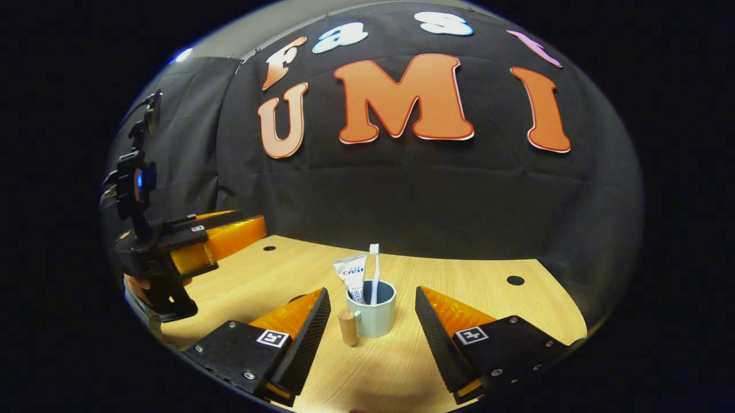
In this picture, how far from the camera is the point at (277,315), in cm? 9.3
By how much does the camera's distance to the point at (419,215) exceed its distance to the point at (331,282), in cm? 8.5
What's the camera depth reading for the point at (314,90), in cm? 49.4
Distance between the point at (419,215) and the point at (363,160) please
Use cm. 24.8
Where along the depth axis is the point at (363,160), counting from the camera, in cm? 52.9
